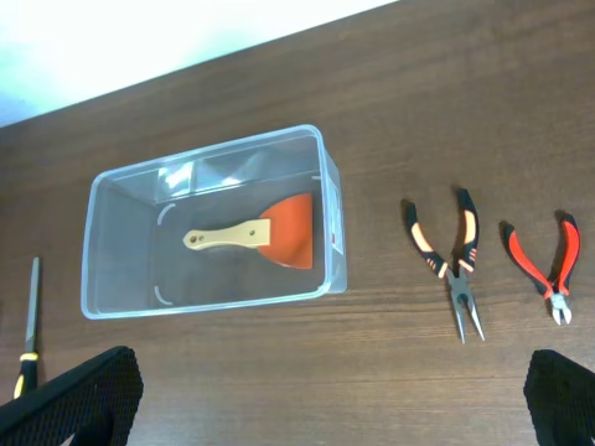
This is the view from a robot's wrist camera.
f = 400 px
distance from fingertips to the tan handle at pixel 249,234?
approx. 43.5 cm

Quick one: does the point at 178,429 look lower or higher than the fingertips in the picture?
lower

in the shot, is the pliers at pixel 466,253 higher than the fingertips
yes

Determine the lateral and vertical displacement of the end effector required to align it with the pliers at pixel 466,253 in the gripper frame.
right: 14.2 cm, down: 13.8 cm

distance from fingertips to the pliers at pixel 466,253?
approx. 36.6 cm

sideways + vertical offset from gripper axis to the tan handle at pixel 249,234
left: 10.9 cm, down: 15.8 cm

